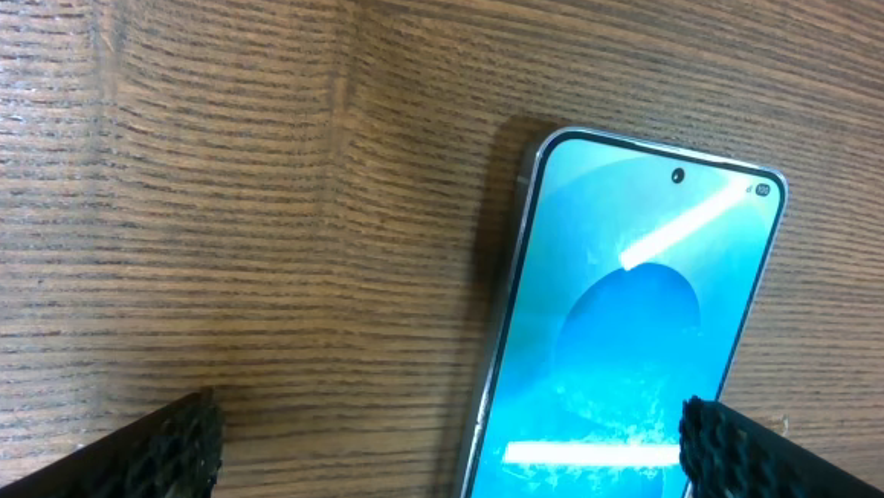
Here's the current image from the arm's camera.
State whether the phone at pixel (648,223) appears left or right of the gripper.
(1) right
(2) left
1
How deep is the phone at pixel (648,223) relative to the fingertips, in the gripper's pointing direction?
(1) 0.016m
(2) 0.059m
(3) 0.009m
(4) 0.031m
4
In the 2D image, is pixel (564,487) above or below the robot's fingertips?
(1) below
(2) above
1
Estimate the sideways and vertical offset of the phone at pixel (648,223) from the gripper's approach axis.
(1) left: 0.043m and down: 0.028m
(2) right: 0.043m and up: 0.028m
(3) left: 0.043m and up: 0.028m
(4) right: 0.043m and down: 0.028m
2
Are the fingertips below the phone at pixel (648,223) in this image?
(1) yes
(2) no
1
